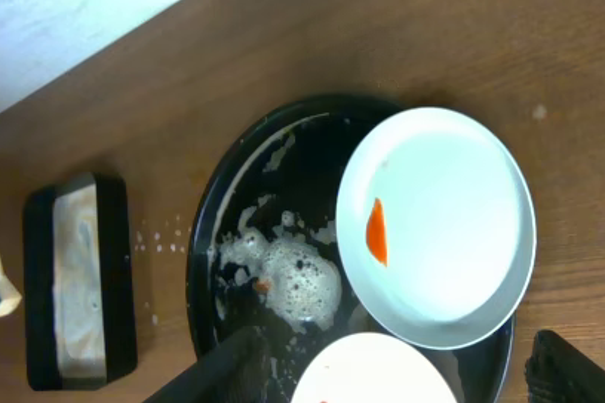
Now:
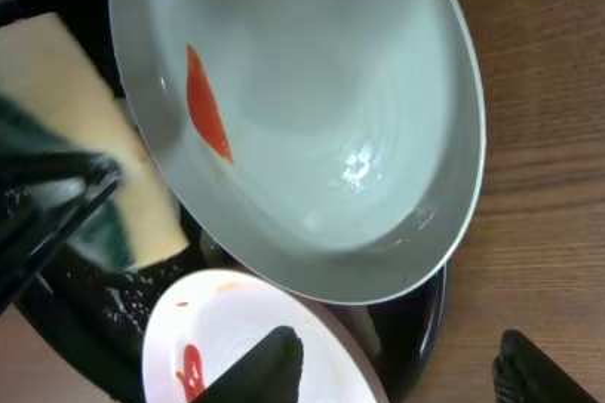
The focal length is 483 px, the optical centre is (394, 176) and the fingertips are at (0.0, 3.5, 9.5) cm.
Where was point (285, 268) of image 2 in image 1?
[407, 330]
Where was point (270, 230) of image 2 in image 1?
[401, 308]
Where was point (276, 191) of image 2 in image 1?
[408, 285]
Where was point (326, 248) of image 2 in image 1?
[435, 320]
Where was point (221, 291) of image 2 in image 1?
[363, 344]
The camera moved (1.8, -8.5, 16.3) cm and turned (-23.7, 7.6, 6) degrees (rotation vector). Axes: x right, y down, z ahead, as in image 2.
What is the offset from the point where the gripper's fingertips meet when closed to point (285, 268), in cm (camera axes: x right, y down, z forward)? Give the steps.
In image 1: (407, 330)
Lens distortion: small
Corrected for the turn = (407, 330) rotated by (23.7, -7.6, -6) degrees = (348, 127)
Parallax in y = 127 - 268 = -141 px
Pixels from centre = 127 - 176 = -49 px
Depth = (focal length × move down - pixels from centre × move ahead) / parallax = (483 × (-8.5) - (-49) × 16.3) / (-141) = (-4105.5 - (-798.7)) / (-141) = -3306.8 / (-141) = 23.5 cm
Right of the camera = (x - centre x) × depth / focal length = (285 - 394) × 23.5 / 483 = -5.3 cm
Down from the camera = (y - centre y) × depth / focal length = (268 - 176) × 23.5 / 483 = 4.5 cm
From the fingertips = (right, down, depth) - fingertips = (-5.3, 4.5, 23.5) - (0.0, 3.5, 9.5) = (-5.3, 1.0, 14.0) cm
Between the fingers? no
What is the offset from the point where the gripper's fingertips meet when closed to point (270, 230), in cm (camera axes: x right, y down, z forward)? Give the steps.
In image 1: (401, 308)
Lens distortion: small
Corrected for the turn = (401, 308) rotated by (23.7, -7.6, -6) degrees = (340, 107)
Parallax in y = 107 - 230 = -123 px
Pixels from centre = 107 - 176 = -69 px
Depth = (focal length × move down - pixels from centre × move ahead) / parallax = (483 × (-8.5) - (-69) × 16.3) / (-123) = (-4105.5 - (-1124.7)) / (-123) = -2980.8 / (-123) = 24.2 cm
Right of the camera = (x - centre x) × depth / focal length = (270 - 394) × 24.2 / 483 = -6.2 cm
Down from the camera = (y - centre y) × depth / focal length = (230 - 176) × 24.2 / 483 = 2.7 cm
From the fingertips = (right, down, depth) - fingertips = (-6.2, 2.7, 24.2) - (0.0, 3.5, 9.5) = (-6.2, -0.8, 14.7) cm
Between the fingers? no
